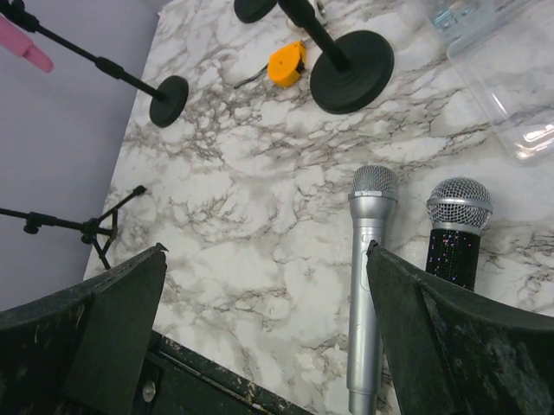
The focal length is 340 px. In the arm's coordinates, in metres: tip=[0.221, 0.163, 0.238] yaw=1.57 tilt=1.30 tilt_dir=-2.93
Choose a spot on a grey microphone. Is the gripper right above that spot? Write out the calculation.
Grey microphone: pixel (374, 196)
Where the gripper would land: (417, 295)
Gap right in the picture ≈ -0.013 m
Gap up in the picture ≈ 0.089 m
Picture right, in the arm's axes = (cos(yaw), sin(yaw)) = (cos(1.57), sin(1.57)) = (0.001, 1.000)
Picture up, in the arm's axes = (-sin(yaw), cos(yaw)) = (-1.000, 0.001)
Move = gap right · picture right + gap up · picture up = -0.013 · (0.001, 1.000) + 0.089 · (-1.000, 0.001) = (-0.089, -0.013) m
New position = tip + move = (0.221, 0.163) + (-0.089, -0.013) = (0.132, 0.150) m
Length of the move = √((-0.089)² + (-0.013)²) = 0.090 m
Lined up (within 0.02 m)? 0.090 ≥ 0.02, so no
